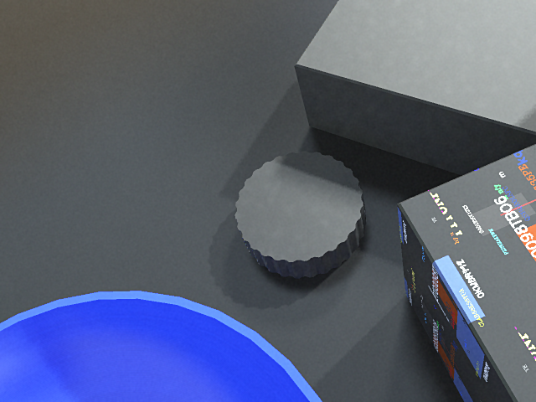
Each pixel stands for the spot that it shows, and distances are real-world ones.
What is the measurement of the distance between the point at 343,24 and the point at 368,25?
11mm

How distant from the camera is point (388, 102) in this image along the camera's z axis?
11.02 inches

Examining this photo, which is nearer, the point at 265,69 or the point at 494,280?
the point at 494,280

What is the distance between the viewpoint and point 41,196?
338 mm

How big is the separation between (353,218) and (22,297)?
151 millimetres

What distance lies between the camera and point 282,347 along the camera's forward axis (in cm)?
27.2

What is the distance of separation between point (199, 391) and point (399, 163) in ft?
0.428

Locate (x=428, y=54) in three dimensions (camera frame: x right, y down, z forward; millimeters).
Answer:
(65, -59, 280)

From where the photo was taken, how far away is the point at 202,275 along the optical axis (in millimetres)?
296

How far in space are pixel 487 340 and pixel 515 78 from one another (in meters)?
0.120

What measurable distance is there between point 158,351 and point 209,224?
0.072m

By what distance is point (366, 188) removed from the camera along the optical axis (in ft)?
0.994

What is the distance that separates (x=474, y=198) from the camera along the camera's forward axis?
0.211 metres

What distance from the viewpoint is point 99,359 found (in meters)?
0.260

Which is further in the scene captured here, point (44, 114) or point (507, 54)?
point (44, 114)

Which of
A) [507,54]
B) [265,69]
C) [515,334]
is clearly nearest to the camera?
[515,334]

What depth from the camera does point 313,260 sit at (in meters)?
0.275

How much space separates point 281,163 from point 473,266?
11.9 cm

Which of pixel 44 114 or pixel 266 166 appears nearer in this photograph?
pixel 266 166

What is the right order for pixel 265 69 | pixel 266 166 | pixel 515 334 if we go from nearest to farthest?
pixel 515 334 → pixel 266 166 → pixel 265 69

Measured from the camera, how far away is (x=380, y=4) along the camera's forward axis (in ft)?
0.985

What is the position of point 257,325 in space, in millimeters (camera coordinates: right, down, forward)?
(-4, 50, 279)

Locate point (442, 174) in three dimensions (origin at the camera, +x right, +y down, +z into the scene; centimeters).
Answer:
(7.5, -1.1, 29.9)
